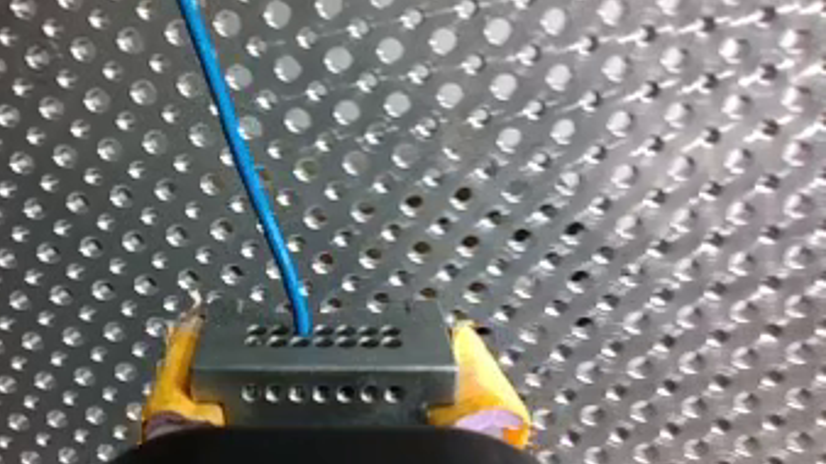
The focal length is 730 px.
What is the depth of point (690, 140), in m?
0.274
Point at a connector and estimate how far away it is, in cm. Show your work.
Position in the image: (323, 365)
Opposite edges: (191, 362), (455, 365)
Size in the image = √((455 - 191)² + (365 - 362)²) = 264 px
True size ≈ 4.1 cm
Depth = focal length · true size / size in the image = 730 · 4.1 / 264 = 11.3 cm
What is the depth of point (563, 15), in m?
0.267
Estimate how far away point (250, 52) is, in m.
0.286
